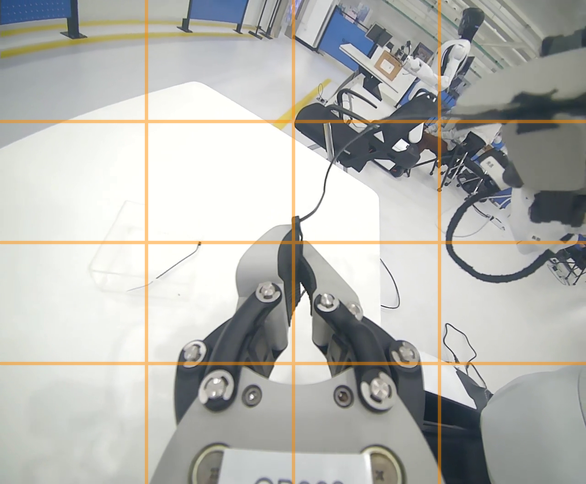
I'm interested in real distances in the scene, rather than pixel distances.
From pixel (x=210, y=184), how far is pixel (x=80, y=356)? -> 28 centimetres
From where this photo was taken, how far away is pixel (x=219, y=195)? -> 37 centimetres
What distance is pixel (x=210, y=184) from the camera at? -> 37 centimetres
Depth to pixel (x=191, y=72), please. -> 189 centimetres
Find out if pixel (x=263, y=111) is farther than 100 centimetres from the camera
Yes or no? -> yes
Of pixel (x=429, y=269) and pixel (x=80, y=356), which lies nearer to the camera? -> pixel (x=80, y=356)
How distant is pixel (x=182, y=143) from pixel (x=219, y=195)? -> 14 centimetres
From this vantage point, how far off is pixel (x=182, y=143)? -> 40 centimetres
